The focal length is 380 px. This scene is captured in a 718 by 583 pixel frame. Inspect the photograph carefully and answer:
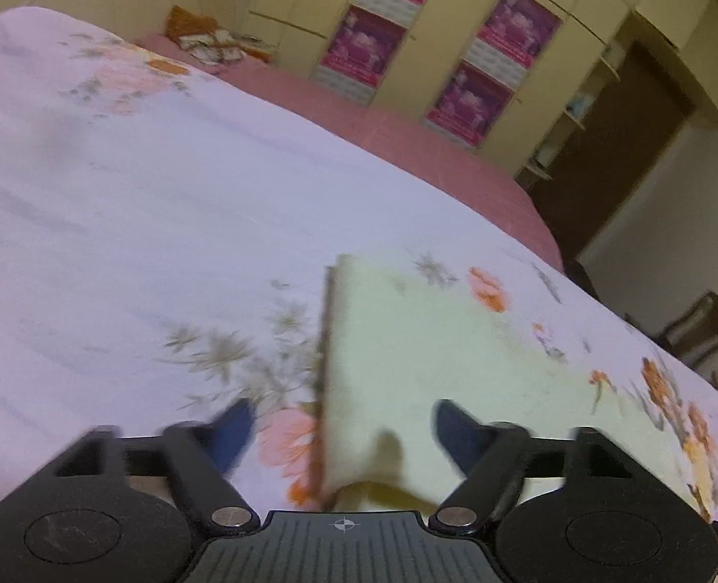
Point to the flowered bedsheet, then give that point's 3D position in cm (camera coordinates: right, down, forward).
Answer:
[139, 205], at (-13.7, -5.6, 21.1)

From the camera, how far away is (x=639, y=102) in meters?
2.215

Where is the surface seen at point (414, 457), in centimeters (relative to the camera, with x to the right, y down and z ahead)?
(2.7, 7.9, 17.3)

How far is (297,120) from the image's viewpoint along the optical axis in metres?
0.401

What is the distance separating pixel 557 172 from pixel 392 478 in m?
3.228

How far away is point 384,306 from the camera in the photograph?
9.51 inches

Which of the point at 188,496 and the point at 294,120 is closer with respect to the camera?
the point at 188,496

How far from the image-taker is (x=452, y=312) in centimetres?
27.7

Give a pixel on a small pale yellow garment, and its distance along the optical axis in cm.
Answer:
[427,349], 23.4 cm

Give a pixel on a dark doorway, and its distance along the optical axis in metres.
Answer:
(617, 154), 2.541 metres

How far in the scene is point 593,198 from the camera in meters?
2.834

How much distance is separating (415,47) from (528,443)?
8.028 feet

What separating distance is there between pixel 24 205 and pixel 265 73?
68.80 inches

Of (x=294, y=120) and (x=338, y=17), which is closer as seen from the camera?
(x=294, y=120)

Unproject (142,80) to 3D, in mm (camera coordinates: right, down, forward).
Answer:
(-217, -220, 305)

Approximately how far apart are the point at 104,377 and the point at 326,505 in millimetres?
111

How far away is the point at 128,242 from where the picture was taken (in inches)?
7.47

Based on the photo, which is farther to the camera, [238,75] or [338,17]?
[338,17]

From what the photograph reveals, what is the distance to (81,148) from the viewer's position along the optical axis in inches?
8.45

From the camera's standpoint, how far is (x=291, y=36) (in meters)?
1.994

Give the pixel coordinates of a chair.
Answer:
(699, 328)
